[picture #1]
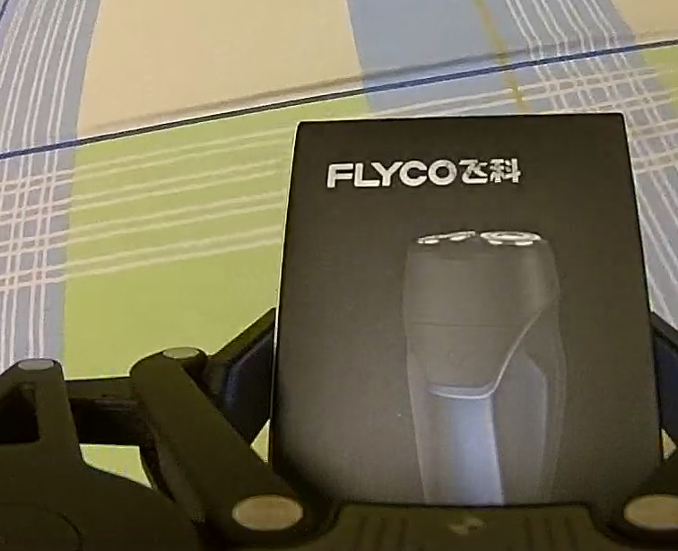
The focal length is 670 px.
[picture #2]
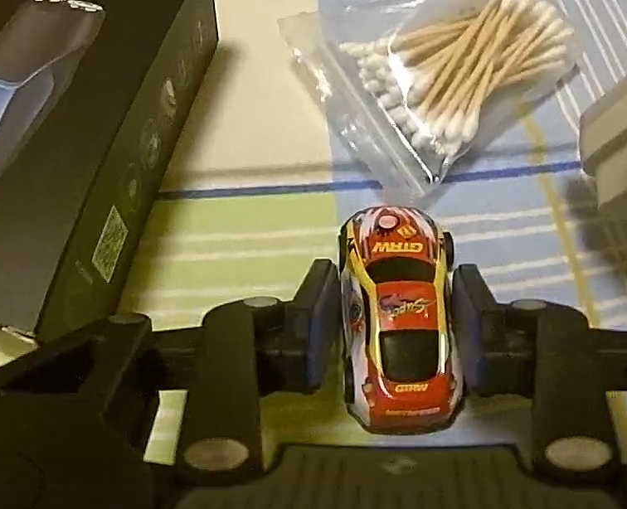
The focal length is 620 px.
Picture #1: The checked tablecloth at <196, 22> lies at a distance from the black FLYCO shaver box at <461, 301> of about 10.6 inches.
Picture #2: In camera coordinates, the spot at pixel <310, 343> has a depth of 4.4 inches.
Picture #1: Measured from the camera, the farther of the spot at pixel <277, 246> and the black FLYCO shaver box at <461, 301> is the spot at pixel <277, 246>.
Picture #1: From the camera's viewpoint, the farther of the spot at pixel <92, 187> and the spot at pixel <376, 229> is the spot at pixel <92, 187>.
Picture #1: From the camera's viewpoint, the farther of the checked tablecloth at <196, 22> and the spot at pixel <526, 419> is the checked tablecloth at <196, 22>.
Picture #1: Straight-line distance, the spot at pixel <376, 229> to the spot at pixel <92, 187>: 7.9 inches.
